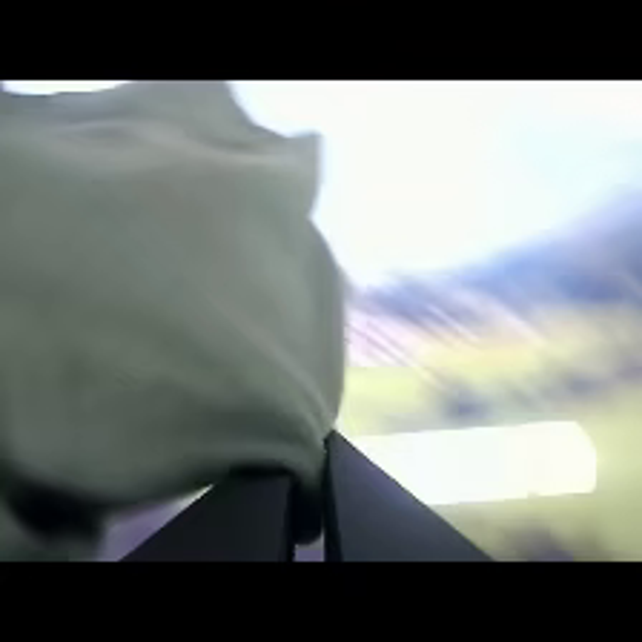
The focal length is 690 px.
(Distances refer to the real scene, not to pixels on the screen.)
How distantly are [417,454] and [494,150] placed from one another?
18.0 cm

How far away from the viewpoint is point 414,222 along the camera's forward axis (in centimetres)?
37.6

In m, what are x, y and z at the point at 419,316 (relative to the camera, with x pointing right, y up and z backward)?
(0.067, 0.008, -0.383)

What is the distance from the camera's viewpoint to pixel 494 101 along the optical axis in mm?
392

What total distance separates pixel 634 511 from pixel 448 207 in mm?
257

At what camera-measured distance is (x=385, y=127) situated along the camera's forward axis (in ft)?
1.188

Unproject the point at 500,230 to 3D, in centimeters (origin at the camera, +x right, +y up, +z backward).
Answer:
(11.8, 5.9, -40.2)

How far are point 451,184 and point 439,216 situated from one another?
19 millimetres

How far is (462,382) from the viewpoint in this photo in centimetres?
39.9

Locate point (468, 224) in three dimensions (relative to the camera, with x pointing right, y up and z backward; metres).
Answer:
(0.097, 0.061, -0.392)

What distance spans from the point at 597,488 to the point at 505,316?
144 millimetres

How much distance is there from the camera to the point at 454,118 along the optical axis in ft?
1.249

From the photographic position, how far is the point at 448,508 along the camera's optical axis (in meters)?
0.402

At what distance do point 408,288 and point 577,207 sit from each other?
0.441 feet

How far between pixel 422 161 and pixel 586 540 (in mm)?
271

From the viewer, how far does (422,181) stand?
37.6 cm

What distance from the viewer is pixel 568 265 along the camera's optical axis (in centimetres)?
42.8

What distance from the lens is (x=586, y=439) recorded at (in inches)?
17.58
